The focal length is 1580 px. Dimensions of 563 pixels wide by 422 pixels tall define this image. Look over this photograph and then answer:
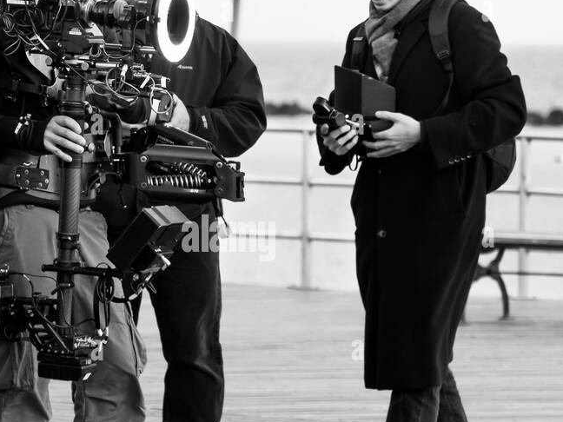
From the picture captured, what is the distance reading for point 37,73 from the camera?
4180 millimetres

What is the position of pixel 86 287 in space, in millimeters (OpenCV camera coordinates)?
(-502, 197, 4051)

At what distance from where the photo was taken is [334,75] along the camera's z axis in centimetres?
460

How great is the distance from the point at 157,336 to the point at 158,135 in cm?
443

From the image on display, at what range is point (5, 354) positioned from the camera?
413cm

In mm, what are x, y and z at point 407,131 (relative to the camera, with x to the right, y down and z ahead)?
(349, -219, 4395)

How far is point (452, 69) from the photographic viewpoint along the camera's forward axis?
14.7 ft

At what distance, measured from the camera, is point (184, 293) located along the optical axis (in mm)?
4752

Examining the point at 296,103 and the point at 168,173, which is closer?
the point at 168,173

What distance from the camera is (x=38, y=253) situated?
162 inches

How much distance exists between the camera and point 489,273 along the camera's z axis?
9.18m

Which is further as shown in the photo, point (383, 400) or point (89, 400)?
point (383, 400)

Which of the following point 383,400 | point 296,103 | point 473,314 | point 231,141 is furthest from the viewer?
point 296,103

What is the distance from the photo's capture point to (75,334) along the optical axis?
152 inches

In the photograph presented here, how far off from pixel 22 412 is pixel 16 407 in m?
0.02

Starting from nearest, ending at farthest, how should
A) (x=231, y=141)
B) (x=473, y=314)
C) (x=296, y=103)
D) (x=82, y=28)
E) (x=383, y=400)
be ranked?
(x=82, y=28) → (x=231, y=141) → (x=383, y=400) → (x=473, y=314) → (x=296, y=103)

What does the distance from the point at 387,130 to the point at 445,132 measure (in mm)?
160

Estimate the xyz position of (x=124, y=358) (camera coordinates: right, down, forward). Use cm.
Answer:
(-43, 40, 428)

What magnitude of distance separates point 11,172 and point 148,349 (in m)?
4.08

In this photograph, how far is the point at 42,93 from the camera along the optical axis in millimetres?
4174

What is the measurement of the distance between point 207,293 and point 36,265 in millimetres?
806

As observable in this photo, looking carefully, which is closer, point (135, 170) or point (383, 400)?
point (135, 170)

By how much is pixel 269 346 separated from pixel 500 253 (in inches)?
74.9
